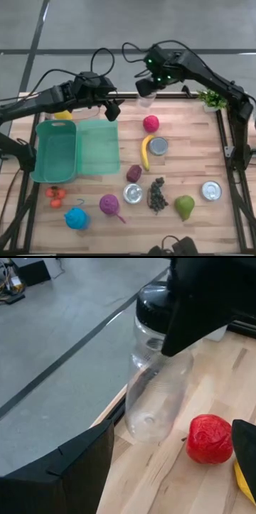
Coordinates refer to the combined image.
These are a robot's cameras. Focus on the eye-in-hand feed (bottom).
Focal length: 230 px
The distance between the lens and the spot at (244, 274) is 4.3 in.
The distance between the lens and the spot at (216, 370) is 19.9 in.
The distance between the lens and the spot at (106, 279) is 107.7 in.
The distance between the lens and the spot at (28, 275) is 106.8 in.
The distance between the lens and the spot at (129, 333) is 79.7 in.
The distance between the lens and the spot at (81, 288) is 104.4 in.
